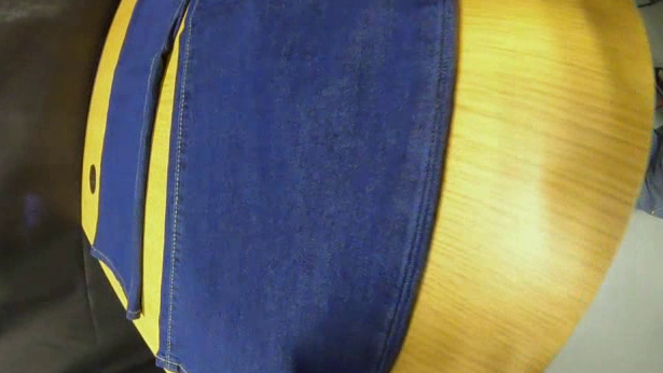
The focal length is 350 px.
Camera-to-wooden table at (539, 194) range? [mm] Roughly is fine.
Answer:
About 90 mm.
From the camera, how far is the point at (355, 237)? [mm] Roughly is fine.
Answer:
About 129 mm.
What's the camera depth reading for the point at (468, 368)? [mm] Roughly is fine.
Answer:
About 97 mm.
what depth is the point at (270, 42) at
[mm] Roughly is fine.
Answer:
About 164 mm.
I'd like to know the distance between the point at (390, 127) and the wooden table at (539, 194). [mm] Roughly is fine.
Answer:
About 56 mm.
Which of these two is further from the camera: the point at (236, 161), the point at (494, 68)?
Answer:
The point at (236, 161).
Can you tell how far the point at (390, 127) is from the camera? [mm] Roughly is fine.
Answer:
About 122 mm.
